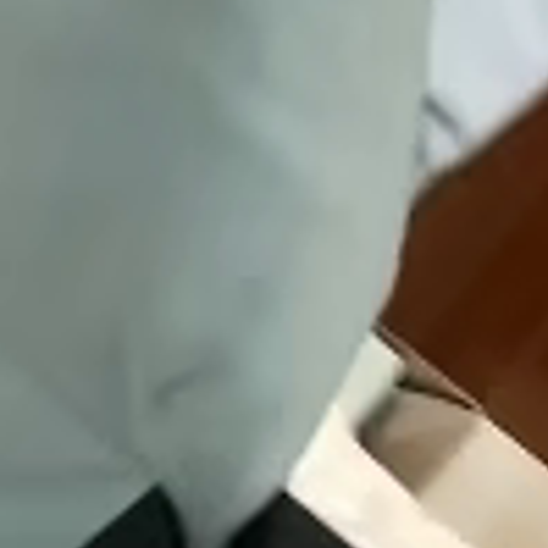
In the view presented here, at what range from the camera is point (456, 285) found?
1586mm

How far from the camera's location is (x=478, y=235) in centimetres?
158.4

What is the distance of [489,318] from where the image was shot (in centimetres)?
161.6

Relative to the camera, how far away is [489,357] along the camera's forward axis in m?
1.626

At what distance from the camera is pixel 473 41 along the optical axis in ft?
1.730

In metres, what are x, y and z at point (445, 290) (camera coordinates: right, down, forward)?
(0.211, 0.020, 1.581)

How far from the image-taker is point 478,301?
5.263 ft

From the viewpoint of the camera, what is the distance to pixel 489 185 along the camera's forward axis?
62.05 inches

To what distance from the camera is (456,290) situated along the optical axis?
1.588 m

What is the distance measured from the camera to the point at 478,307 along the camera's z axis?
1.606 metres
